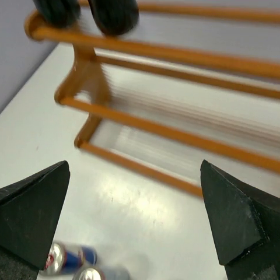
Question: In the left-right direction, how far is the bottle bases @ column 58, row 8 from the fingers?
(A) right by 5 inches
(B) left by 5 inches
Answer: B

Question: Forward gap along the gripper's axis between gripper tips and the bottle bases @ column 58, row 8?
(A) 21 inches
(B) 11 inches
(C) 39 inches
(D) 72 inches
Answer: B

